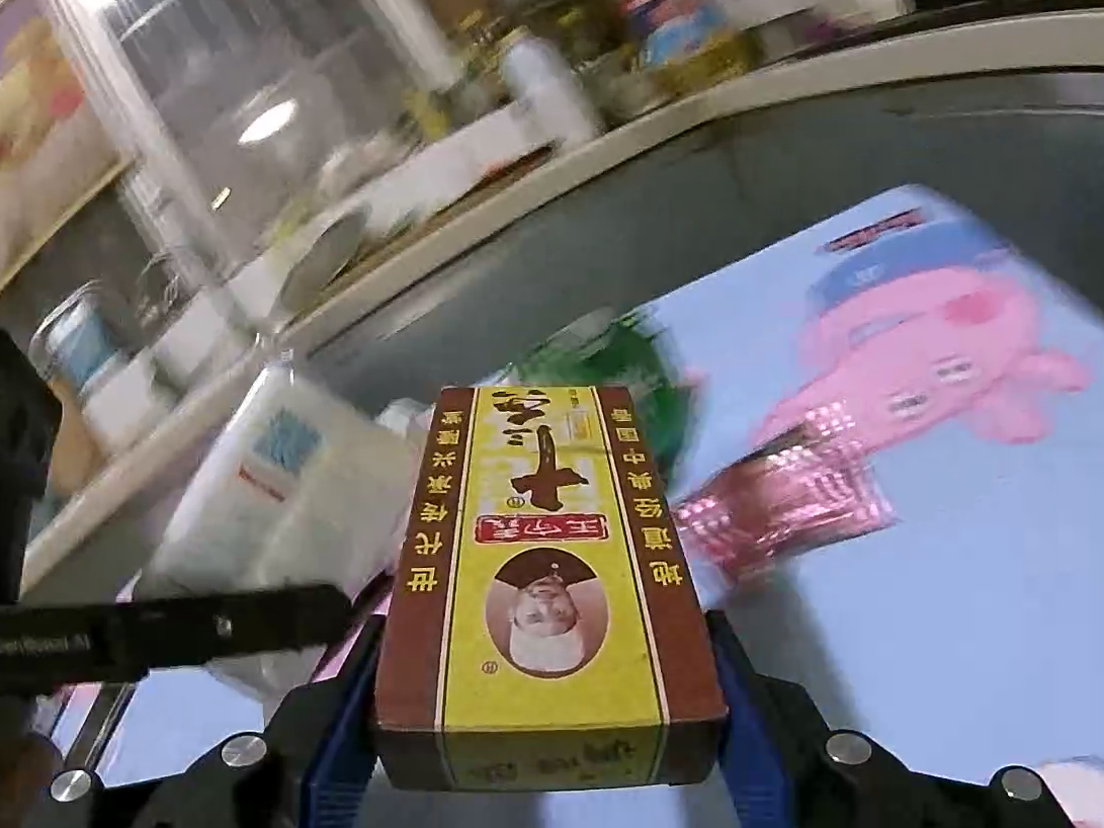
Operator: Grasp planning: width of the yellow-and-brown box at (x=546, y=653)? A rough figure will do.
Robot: 6 centimetres.
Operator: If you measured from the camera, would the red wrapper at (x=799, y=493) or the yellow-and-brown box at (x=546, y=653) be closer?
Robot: The yellow-and-brown box.
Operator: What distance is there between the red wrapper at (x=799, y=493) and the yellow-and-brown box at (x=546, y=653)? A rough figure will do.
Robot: 15 centimetres.
